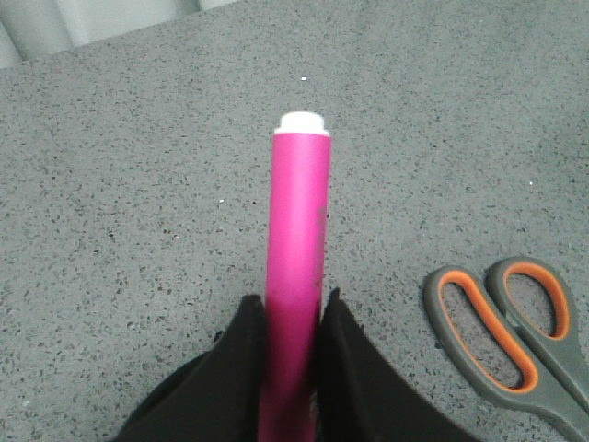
(1) How far is pixel (205,261) away from pixel (548,37)? [millimeters] Digits only.
Solution: 369
(2) Distance of pixel (331,253) from the lens? [millimeters] Digits only.
Solution: 260
(3) Is pixel (548,37) more remote from the camera than pixel (334,254)? Yes or no?
Solution: yes
(4) Which of pixel (136,159) and pixel (272,55) is at the greater distance from the camera?
Solution: pixel (272,55)
(5) Pixel (109,27) closer than pixel (205,261)? Yes or no?
Solution: no
